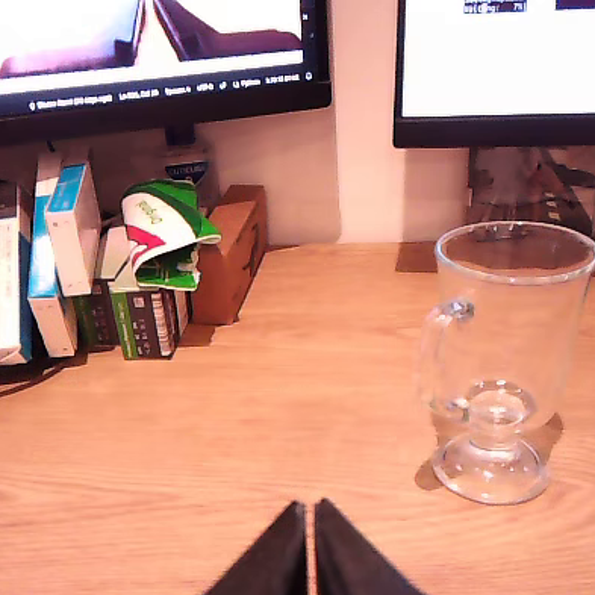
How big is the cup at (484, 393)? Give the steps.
True size ≈ 12.7 cm
Opposite edges: (461, 494), (525, 222)
Size in the image = √((525 - 461)² + (494 - 222)²) = 279 px
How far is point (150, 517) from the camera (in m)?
0.317
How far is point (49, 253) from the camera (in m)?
0.422
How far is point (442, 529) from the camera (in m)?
0.301
